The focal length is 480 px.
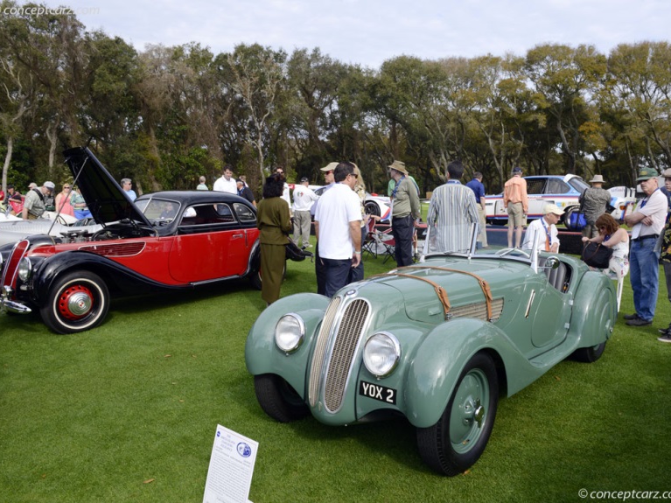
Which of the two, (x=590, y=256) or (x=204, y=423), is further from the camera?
(x=590, y=256)

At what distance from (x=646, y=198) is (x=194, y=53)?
38.5m

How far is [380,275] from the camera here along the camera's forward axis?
3.74 metres

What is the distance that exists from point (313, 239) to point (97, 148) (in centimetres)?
2625

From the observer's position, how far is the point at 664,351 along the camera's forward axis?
5.05 metres

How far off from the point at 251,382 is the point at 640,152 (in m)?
38.6

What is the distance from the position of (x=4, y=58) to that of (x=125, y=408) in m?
31.1

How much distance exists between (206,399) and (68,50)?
104 feet

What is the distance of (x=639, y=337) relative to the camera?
5.54 metres

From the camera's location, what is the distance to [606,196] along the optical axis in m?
9.98

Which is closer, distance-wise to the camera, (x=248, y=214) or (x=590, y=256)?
(x=590, y=256)

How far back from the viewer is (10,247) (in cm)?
638

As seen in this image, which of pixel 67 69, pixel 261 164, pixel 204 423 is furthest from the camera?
pixel 261 164

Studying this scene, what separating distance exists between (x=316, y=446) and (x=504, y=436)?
1.34 metres

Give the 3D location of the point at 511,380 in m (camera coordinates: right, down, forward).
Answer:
(1.18, 0.87, 3.19)

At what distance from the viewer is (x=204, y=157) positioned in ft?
115

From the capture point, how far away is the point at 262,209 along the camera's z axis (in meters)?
6.13

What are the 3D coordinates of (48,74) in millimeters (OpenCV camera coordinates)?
(-17001, -10474, 28486)

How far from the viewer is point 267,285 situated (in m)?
6.18

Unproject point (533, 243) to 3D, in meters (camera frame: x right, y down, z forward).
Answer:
(1.82, -0.07, 4.40)

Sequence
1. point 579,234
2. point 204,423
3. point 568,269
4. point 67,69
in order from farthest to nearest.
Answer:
point 67,69
point 579,234
point 568,269
point 204,423

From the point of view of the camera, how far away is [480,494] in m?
2.73
